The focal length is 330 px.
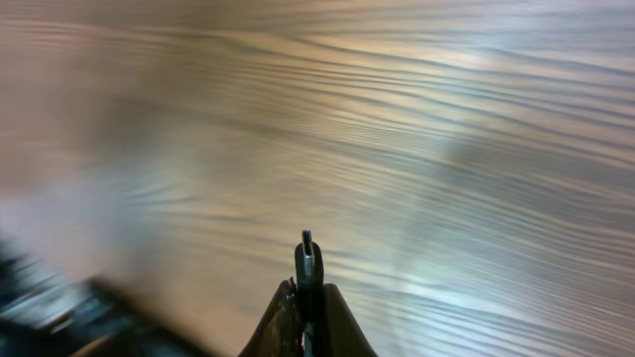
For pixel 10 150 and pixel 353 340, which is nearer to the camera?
pixel 353 340

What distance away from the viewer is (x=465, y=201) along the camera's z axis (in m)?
0.219

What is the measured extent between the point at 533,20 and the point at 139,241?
0.455 m

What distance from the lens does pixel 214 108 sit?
0.302 metres

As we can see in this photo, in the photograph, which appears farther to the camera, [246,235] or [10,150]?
[10,150]

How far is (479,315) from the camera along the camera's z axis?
0.235 meters

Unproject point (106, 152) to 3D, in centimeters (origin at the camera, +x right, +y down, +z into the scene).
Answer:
(-26.0, -3.2, 40.6)

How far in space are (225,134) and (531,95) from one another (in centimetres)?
23.7

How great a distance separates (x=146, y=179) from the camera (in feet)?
1.245

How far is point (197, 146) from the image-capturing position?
12.82 inches

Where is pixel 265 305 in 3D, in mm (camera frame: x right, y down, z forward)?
(-53, 130, 339)

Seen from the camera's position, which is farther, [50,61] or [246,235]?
[50,61]

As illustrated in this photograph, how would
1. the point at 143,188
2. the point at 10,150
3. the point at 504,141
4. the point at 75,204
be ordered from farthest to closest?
the point at 10,150, the point at 75,204, the point at 143,188, the point at 504,141

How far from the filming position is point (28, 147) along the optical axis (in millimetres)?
509

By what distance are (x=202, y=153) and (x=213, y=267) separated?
5.04 inches

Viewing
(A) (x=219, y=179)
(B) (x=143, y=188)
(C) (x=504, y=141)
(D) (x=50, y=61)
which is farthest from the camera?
(D) (x=50, y=61)

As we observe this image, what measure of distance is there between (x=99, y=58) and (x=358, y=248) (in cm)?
34.5

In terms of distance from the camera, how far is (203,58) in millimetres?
293

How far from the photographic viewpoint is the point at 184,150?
336 mm

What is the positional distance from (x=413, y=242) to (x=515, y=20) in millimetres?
154

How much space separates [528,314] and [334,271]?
143mm

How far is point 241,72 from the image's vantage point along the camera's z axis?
27.7cm

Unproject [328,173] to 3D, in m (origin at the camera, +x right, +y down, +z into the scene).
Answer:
(0.009, -0.004, 0.263)
